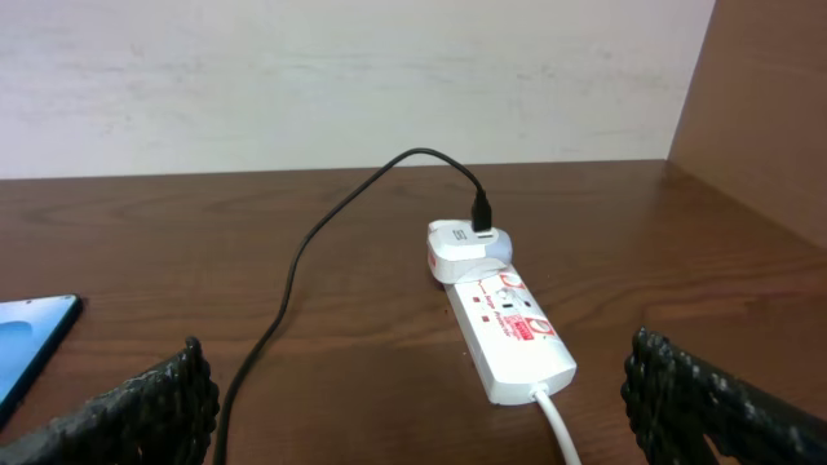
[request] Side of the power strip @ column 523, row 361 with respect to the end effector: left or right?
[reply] right
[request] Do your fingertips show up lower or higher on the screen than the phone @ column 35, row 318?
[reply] lower
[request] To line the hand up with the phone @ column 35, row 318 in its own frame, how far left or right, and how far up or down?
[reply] 294 millimetres left; 126 millimetres down
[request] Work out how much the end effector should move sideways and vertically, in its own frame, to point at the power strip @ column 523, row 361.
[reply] 77 millimetres right; 130 millimetres down
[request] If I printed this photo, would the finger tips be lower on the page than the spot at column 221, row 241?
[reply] yes
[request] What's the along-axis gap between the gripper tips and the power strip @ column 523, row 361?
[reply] 153 millimetres
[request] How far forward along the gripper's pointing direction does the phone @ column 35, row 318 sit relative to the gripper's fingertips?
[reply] 193 millimetres
